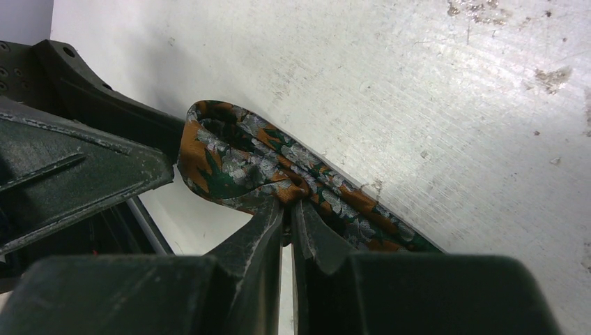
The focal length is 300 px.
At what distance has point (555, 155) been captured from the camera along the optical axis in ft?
0.310

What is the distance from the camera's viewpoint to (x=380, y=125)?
5.09 inches

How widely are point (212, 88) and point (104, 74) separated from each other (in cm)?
18.0

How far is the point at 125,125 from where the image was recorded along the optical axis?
0.191 meters

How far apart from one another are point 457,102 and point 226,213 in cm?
14.6

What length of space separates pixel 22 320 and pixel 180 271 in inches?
0.59

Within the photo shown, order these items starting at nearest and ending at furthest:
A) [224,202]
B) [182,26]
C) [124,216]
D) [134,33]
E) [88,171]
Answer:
[88,171]
[224,202]
[182,26]
[134,33]
[124,216]

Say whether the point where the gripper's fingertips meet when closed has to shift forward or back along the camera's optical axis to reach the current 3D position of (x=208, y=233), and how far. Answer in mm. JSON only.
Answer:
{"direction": "forward", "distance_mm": 62}

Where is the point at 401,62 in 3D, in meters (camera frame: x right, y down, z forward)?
(0.044, -0.042, 0.122)

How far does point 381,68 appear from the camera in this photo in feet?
0.418

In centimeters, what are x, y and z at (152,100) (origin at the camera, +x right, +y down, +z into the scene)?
(-11.5, -5.4, 24.7)

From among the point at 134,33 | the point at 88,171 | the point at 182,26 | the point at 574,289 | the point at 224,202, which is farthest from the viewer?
the point at 134,33

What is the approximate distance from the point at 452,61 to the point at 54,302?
0.127m

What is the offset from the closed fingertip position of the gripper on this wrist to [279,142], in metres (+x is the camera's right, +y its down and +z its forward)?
(-0.004, -0.031, 0.010)

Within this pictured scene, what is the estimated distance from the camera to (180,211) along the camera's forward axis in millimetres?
231

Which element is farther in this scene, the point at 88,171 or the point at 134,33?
the point at 134,33

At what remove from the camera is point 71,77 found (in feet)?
0.612

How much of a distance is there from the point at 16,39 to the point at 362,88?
20.43 inches

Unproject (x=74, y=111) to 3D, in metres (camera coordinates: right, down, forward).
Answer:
(-0.140, -0.036, 0.191)

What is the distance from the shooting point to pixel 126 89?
0.275m

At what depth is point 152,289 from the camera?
0.102 feet

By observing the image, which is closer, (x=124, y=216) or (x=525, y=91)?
(x=525, y=91)

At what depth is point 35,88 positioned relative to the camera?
17.8 centimetres

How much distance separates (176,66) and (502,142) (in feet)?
0.682

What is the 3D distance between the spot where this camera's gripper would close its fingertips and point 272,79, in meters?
0.068

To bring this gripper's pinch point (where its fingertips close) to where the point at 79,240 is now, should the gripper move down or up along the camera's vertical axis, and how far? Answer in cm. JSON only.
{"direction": "down", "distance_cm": 5.4}
